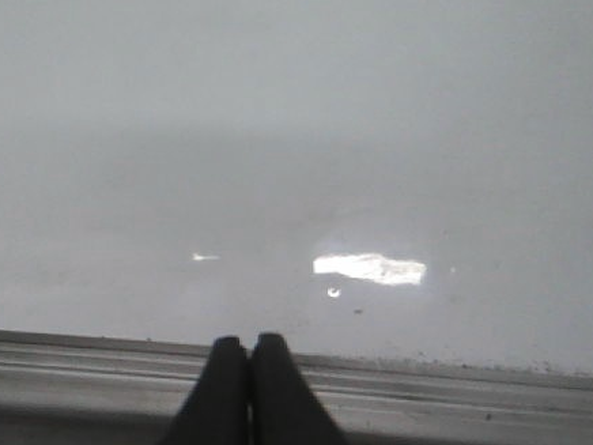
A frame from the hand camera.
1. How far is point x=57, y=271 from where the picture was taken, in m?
It's 0.188 m away.
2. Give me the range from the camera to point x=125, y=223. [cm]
The depth is 19.0 cm.
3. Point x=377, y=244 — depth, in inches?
I'd say 7.7 in.
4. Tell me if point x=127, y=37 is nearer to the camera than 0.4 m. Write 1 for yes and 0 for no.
1
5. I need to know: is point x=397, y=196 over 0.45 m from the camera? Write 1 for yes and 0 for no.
0
